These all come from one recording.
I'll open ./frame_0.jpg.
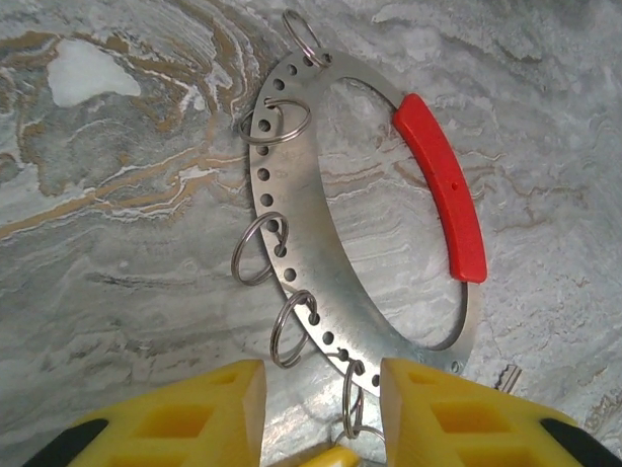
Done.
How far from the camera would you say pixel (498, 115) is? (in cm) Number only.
19
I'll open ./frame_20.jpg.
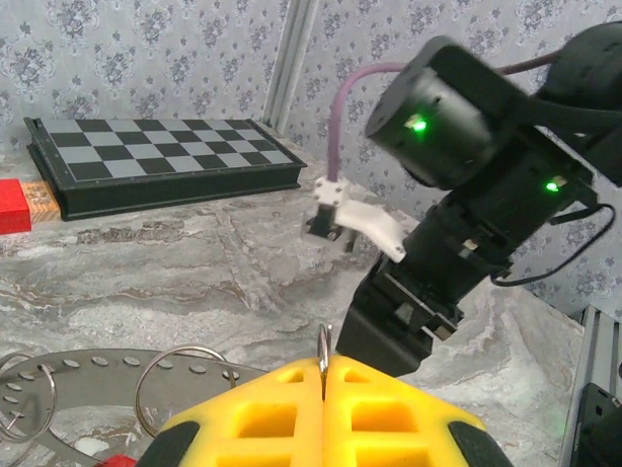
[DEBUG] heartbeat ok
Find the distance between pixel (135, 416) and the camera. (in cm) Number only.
30
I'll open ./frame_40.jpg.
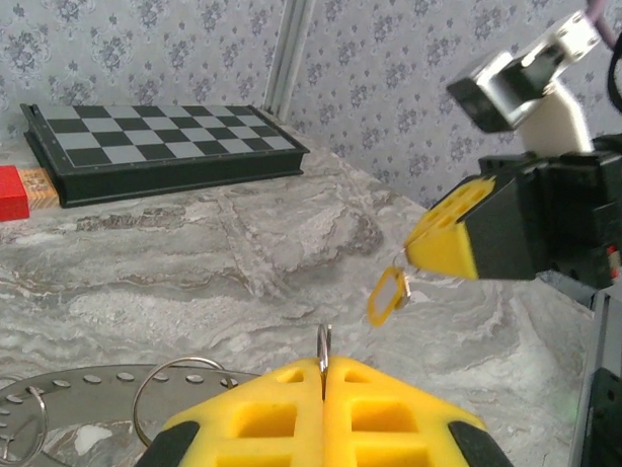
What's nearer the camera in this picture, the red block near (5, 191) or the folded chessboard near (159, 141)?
red block
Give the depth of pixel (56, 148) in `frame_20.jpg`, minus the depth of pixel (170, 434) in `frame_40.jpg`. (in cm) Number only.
43
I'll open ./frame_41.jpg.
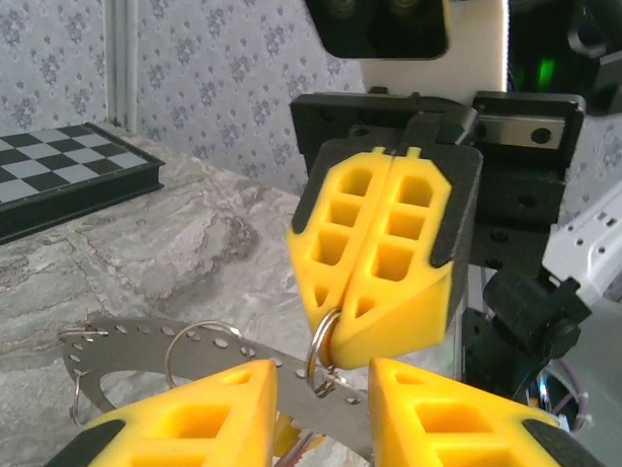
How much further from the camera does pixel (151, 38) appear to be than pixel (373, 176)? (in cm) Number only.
64
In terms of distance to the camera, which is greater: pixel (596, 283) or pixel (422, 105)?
pixel (596, 283)
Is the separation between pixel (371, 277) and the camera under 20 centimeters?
Yes
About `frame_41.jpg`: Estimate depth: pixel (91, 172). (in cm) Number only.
54
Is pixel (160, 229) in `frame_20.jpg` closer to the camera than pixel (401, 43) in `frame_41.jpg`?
No
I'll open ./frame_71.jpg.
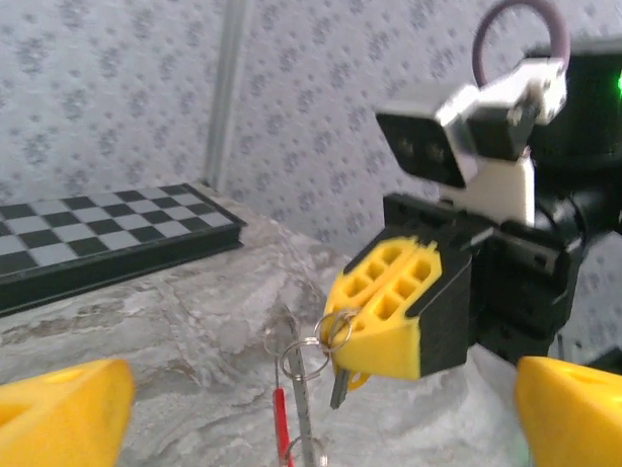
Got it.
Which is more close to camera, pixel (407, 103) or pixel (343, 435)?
pixel (407, 103)
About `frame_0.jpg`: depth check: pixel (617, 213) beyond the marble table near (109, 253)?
Yes
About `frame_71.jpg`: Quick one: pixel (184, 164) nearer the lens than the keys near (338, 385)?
No
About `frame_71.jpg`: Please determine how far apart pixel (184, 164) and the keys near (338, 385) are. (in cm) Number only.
78
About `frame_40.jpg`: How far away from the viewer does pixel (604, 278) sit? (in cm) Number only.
20
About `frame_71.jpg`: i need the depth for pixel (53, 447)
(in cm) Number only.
7
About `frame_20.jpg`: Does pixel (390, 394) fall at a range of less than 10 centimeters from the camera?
Yes
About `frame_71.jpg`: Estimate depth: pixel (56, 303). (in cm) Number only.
46
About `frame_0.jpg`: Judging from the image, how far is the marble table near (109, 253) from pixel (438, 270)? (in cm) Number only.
12
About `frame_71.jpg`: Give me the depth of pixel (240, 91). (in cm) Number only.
85
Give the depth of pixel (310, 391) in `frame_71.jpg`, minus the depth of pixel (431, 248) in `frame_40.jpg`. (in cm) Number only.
21
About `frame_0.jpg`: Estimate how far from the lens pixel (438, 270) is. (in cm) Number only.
16
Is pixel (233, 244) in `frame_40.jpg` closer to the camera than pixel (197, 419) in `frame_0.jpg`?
No
